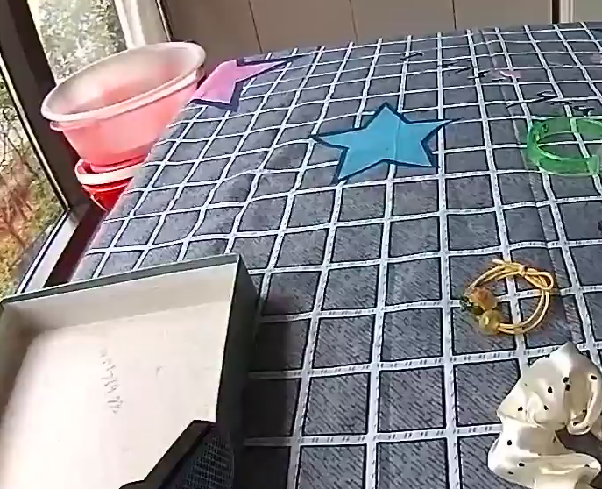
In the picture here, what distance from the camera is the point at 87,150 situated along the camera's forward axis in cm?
113.7

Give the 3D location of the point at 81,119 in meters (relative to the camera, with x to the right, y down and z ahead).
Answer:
(-0.464, -0.251, 1.035)

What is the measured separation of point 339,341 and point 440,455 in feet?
0.305

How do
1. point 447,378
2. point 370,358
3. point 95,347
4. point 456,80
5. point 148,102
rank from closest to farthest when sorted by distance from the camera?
point 447,378 → point 370,358 → point 95,347 → point 456,80 → point 148,102

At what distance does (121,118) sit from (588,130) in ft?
3.007

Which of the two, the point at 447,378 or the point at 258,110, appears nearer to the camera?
the point at 447,378

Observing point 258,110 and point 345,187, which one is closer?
point 345,187

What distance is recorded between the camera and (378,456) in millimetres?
243

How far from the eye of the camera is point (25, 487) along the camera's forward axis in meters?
0.276

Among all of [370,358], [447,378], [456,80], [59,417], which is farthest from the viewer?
[456,80]

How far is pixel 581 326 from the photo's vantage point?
262 millimetres

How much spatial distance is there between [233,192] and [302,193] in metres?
0.066

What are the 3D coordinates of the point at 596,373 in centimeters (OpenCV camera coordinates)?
(11.5, 5.2, 18.6)

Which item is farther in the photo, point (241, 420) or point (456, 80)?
point (456, 80)

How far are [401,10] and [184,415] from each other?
1405mm

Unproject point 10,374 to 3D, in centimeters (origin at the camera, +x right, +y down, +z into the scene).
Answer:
(-22.2, 8.8, 35.3)

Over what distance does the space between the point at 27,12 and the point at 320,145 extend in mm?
1055

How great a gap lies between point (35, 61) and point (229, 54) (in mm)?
620

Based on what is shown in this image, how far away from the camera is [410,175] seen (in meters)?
0.412

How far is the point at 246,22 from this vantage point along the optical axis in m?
1.510

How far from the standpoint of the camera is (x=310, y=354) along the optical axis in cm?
30.4

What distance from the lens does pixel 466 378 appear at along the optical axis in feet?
0.856

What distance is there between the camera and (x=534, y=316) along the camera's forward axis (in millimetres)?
275
